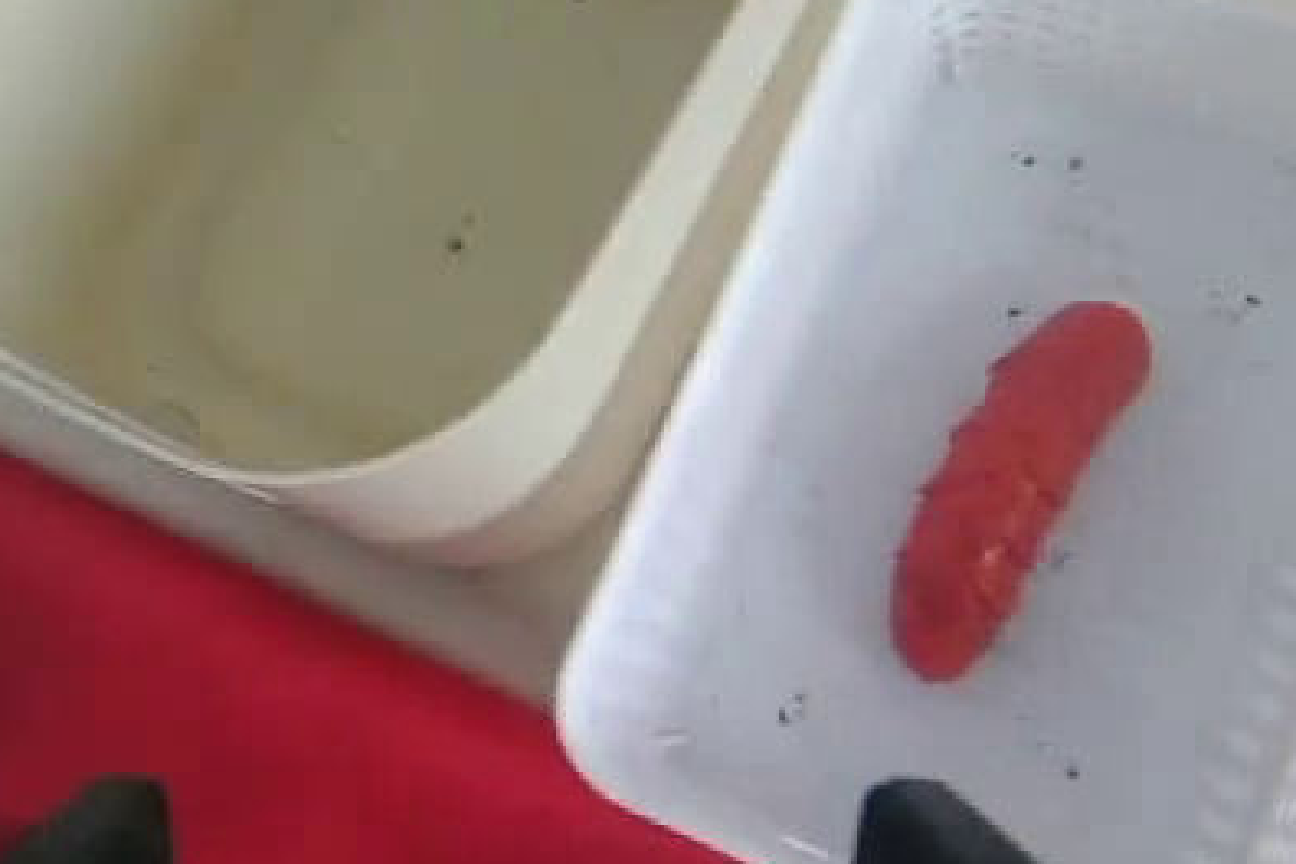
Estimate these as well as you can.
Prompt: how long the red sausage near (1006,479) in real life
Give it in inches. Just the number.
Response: 3.7

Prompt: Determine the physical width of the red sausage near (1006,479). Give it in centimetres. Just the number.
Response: 2.7

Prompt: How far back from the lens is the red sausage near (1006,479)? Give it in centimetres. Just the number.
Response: 35.2

